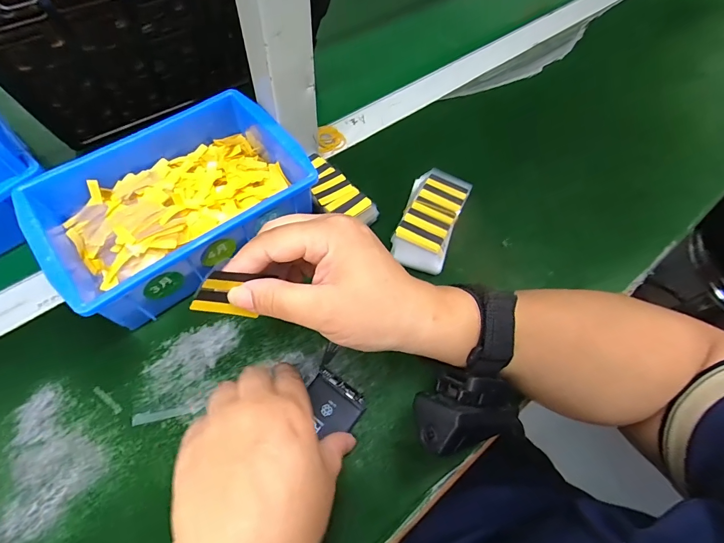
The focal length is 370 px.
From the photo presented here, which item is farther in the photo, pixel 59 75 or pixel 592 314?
pixel 59 75

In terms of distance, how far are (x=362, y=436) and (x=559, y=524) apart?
0.13 metres

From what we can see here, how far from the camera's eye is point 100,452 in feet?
0.83

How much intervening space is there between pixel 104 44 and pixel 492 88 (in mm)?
408

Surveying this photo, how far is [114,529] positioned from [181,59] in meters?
0.38

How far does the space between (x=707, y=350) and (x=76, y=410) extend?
43.2 cm

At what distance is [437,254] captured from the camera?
1.047 feet

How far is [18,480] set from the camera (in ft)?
0.80

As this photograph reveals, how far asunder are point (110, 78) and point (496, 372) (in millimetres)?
394

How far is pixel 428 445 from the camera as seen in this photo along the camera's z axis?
208mm

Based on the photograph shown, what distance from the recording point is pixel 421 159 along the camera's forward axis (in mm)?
424

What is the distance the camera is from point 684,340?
0.23m

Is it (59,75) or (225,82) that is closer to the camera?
(59,75)

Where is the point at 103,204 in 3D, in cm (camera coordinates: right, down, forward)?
(-21.8, -5.7, 31.3)

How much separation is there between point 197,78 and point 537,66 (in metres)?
0.41

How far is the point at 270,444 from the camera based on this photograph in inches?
7.10

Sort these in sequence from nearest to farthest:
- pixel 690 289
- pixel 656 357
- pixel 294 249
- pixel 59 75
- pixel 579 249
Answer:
pixel 294 249, pixel 656 357, pixel 59 75, pixel 579 249, pixel 690 289

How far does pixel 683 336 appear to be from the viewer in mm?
236

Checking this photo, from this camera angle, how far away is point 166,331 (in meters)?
0.30

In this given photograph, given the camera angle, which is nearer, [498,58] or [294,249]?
[294,249]

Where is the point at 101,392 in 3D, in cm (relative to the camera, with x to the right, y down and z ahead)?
(-19.1, 8.9, 27.2)

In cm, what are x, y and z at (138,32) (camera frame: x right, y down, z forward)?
(-17.8, -19.0, 29.4)

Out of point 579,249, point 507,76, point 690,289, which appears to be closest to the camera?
point 579,249
